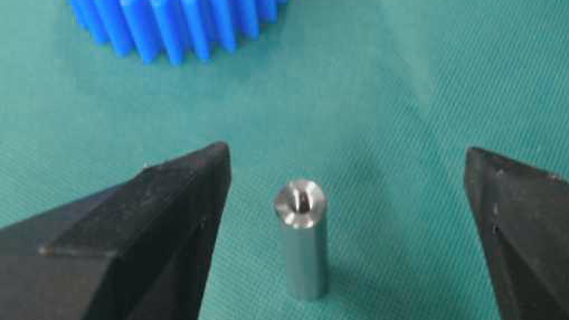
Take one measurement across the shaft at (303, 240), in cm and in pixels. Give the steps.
True size ≈ 1.1 cm
Endpoints: (280, 241), (326, 240)
Size in the image = sqrt((326 - 280)^2 + (241 - 240)^2) = 46 px
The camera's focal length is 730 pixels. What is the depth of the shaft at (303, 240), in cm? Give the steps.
Depth = focal length * true size / size in the image = 730 * 1.1 / 46 = 17.5 cm
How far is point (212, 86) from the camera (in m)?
0.240
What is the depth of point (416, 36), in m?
0.253
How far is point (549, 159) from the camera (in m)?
0.227
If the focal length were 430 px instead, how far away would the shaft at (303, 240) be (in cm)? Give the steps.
Depth = focal length * true size / size in the image = 430 * 1.1 / 46 = 10.3 cm
